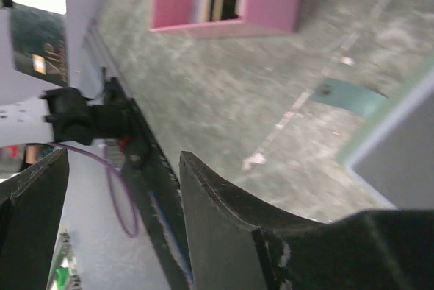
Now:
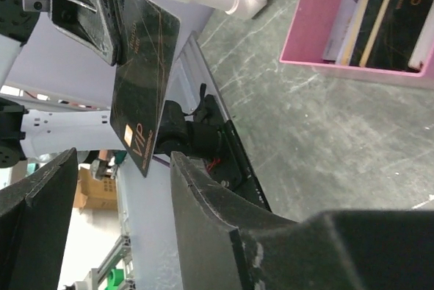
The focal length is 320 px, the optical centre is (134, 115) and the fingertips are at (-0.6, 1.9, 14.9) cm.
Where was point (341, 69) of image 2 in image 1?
[196, 28]
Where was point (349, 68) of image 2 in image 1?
[200, 25]
